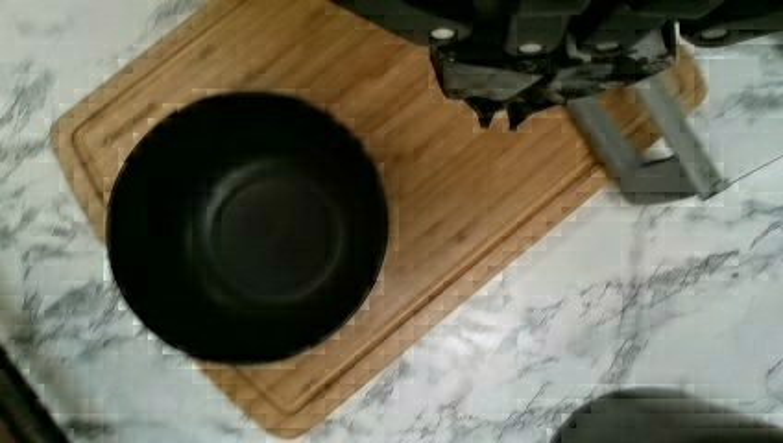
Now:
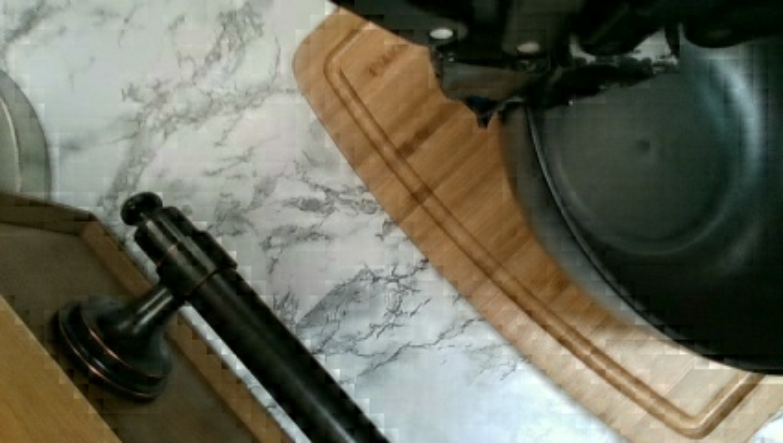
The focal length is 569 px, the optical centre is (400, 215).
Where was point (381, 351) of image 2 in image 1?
[96, 338]
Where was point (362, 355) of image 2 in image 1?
[83, 340]
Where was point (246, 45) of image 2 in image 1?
[31, 111]
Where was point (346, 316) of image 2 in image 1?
[75, 312]
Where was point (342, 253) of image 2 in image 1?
[78, 268]
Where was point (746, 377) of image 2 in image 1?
[326, 373]
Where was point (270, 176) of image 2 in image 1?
[34, 207]
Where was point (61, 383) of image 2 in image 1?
out of view
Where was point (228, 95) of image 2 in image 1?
[13, 146]
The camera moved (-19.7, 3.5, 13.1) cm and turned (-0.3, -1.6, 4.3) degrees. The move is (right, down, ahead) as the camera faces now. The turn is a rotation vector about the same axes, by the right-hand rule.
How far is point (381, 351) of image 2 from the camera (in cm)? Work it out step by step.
Same point in image 1: (96, 338)
Lens distortion: small
Without the rotation = (96, 338) rotated by (0.3, 1.6, -4.3) degrees = (126, 355)
Shift in x = 126 - 381 = -255 px
Pixels from centre = 126 - 400 = -274 px
Depth = (focal length * move right - pixels from centre * move ahead) / shift = (569 * (-19.7) - (-274) * 13.1) / (-255) = (-11209.3 - (-3589.4)) / (-255) = -7619.9 / (-255) = 29.9 cm
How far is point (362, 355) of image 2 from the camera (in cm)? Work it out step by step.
Same point in image 1: (83, 340)
Lens distortion: small
Without the rotation = (83, 340) rotated by (0.3, 1.6, -4.3) degrees = (114, 358)
Shift in x = 114 - 362 = -248 px
Pixels from centre = 114 - 400 = -286 px
Depth = (focal length * move right - pixels from centre * move ahead) / shift = (569 * (-19.7) - (-286) * 13.1) / (-248) = (-11209.3 - (-3746.6)) / (-248) = -7462.7 / (-248) = 30.1 cm
